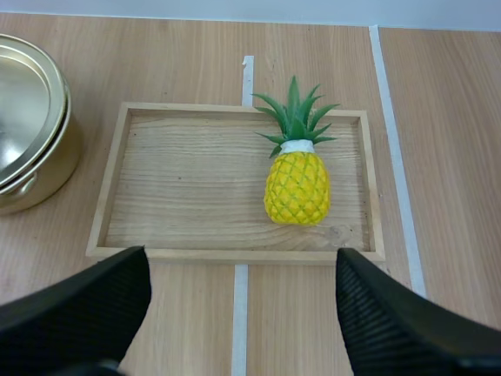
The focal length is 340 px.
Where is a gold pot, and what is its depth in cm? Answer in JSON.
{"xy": [39, 130], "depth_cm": 28.4}
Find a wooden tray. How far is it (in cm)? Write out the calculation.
Position in the image: (183, 189)
Opposite edges: (235, 263), (241, 107)
Span in the image = sqrt((241 - 235)**2 + (263 - 107)**2) = 156 px
Actual span ~ 15.9 cm
Depth = focal length * actual span / span in the image = 340 * 15.9 / 156 = 34.7 cm
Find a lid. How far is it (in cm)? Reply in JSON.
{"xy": [31, 80], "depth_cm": 30.5}
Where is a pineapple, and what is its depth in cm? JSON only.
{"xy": [298, 184], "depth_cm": 28.0}
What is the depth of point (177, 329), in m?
0.290
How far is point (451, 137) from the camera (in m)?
0.384
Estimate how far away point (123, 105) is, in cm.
35.3
